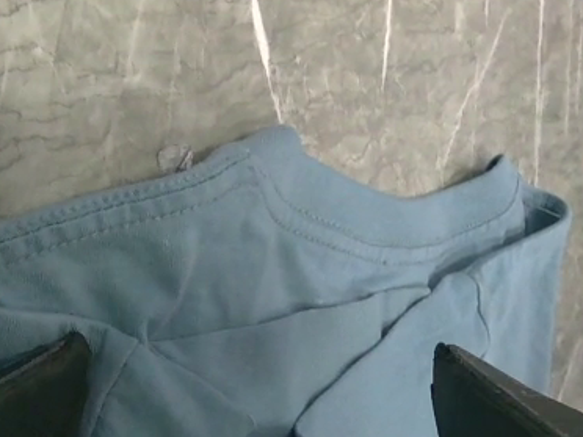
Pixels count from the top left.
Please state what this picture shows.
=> The picture shows a crumpled blue-grey fabric item with stitched edges lying on a grey, marbled surface, with dark gripper tips visible at the lower corners.
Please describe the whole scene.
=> A piece of blue-grey cloth with visible seams lies folded and wrinkled across the lower part of the view. Beneath it is a grey surface patterned with pale streaks and darker veins. Two dark, blurred gripper tips extend into the view from the lower left and lower right corners.
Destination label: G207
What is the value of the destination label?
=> G207
From where the camera is, is the teal shirt at pixel [249, 262] the more distant one compared to the spot at pixel [54, 144]?
=> Yes.
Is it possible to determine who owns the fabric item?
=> No, the photo cannot show that.
How far does the camera sit from the spot at pixel [135, 66]? Reply in plain English.
=> The z-distance from the camera to the spot at pixel [135, 66] is 17.0 cm.
